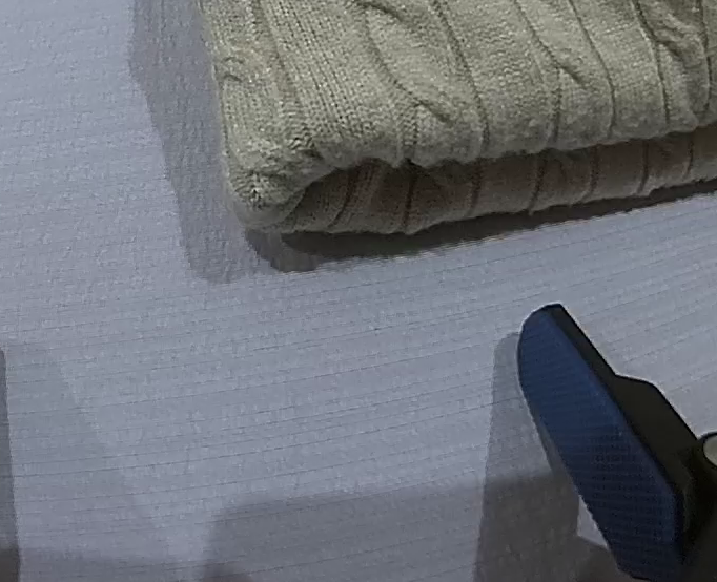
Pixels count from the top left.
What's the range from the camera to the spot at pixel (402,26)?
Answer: 96 mm
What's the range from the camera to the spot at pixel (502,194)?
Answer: 121 mm
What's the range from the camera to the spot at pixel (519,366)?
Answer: 116 mm
